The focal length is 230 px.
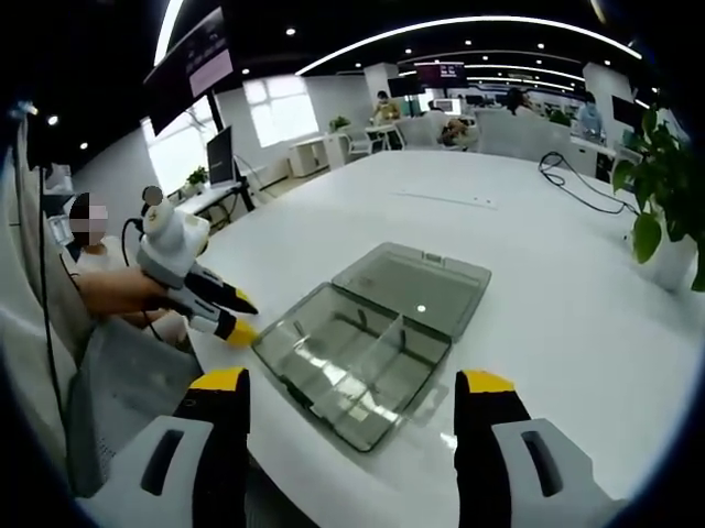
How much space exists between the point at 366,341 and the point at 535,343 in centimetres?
19.2

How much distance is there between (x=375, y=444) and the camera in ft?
0.40

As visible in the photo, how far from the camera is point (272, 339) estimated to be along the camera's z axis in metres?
0.23

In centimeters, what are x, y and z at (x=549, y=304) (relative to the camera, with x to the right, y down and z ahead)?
(24.4, 4.4, 21.2)

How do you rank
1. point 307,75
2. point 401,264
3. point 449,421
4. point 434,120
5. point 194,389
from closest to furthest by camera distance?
point 194,389 → point 449,421 → point 401,264 → point 434,120 → point 307,75

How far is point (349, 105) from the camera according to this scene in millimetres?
4982

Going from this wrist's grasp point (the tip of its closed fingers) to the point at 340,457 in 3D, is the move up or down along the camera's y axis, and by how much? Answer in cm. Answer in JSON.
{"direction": "down", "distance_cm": 9.9}

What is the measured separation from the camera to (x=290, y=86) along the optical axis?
13.000 feet

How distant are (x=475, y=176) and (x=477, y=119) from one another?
4.828 feet

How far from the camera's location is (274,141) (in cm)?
426.8

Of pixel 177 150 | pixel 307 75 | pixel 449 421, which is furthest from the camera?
pixel 307 75

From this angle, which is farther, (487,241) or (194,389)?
(487,241)

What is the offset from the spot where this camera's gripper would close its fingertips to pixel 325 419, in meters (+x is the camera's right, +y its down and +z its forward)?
(-0.026, 0.055, 0.028)

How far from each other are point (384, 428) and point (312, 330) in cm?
14.8

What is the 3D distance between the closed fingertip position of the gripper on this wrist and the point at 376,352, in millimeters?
69

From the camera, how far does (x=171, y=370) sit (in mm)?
217

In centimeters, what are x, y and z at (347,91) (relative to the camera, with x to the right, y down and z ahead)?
(-15.0, -465.1, 480.7)

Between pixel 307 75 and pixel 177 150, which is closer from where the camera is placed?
pixel 177 150

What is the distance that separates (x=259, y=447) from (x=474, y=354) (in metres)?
0.23

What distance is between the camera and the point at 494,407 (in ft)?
0.30

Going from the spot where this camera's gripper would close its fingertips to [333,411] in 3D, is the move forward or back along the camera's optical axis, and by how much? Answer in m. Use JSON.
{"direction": "forward", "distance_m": 0.056}

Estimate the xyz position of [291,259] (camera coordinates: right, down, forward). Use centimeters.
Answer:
(-11.7, -1.9, 43.0)

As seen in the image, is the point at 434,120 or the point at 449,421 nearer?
the point at 449,421

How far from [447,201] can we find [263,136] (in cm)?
492.4

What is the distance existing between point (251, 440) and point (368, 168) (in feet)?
3.09

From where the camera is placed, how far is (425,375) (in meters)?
0.20

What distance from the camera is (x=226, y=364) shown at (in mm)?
255
